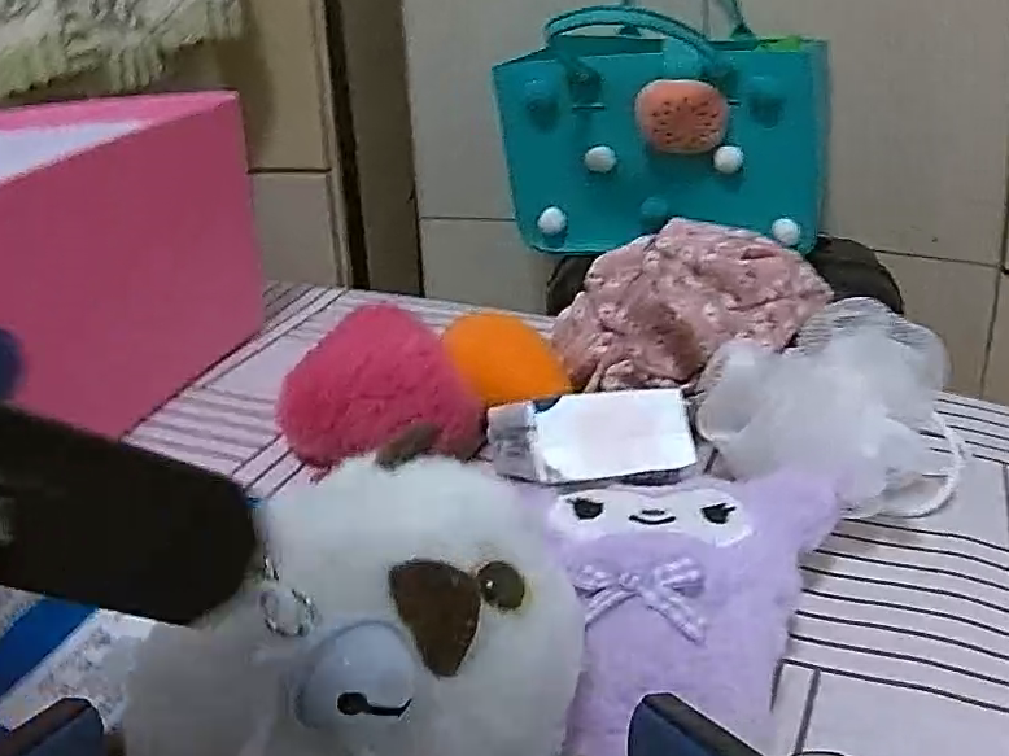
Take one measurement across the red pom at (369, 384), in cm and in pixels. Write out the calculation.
Real size ≈ 5.6 cm
Endpoints: (281, 392), (460, 377)
Size in the image = √((460 − 281)² + (392 − 377)²) = 180 px
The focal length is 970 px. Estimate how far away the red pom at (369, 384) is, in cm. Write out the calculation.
Depth = focal length × real size / size in the image = 970 × 5.6 / 180 = 30.2 cm
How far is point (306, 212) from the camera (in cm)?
130.3
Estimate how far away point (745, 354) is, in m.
0.25
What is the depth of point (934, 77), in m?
0.77
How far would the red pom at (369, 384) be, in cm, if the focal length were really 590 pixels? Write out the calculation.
Depth = focal length × real size / size in the image = 590 × 5.6 / 180 = 18.4 cm
